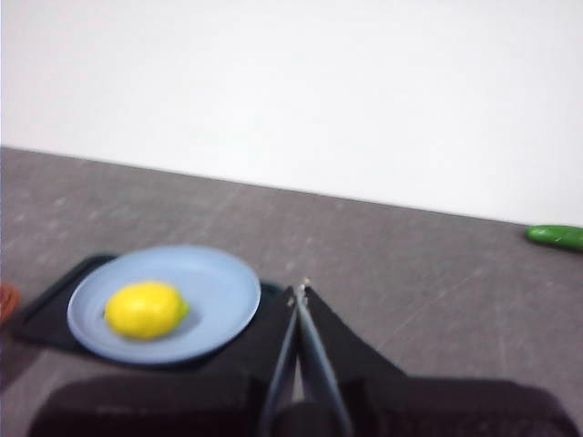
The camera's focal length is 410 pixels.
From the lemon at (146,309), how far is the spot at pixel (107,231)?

About 10.8 in.

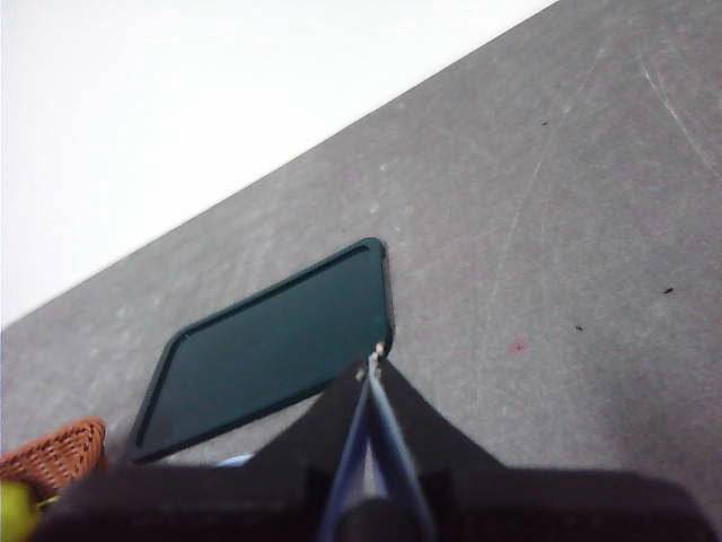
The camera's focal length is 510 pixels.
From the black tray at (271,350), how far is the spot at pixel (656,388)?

About 12.0 in.

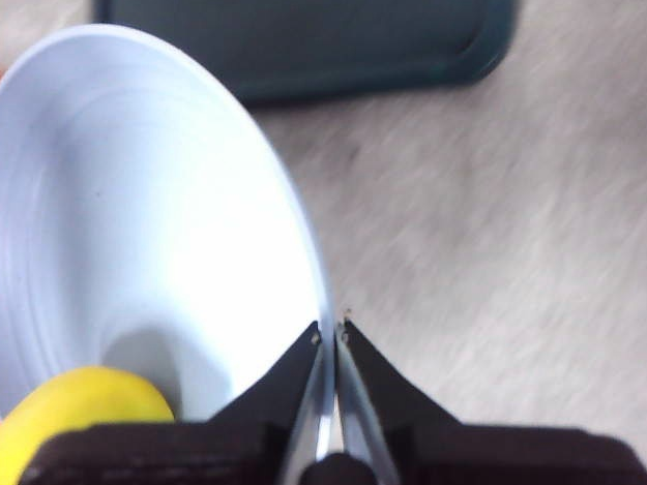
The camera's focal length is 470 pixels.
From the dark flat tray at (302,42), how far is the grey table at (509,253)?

About 6.0 in.

